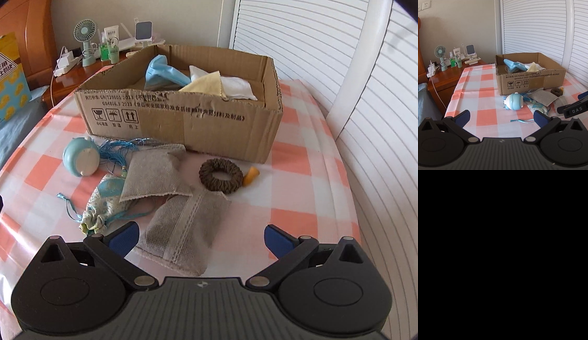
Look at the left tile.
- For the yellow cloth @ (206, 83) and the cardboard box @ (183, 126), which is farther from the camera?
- the yellow cloth
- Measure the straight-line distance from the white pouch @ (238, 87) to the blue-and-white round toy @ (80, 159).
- 10.5 inches
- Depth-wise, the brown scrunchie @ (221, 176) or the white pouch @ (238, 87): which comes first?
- the brown scrunchie
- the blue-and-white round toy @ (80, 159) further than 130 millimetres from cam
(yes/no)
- yes
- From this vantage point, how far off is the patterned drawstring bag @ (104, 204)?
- 6.5 inches
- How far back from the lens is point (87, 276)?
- 2.0 inches
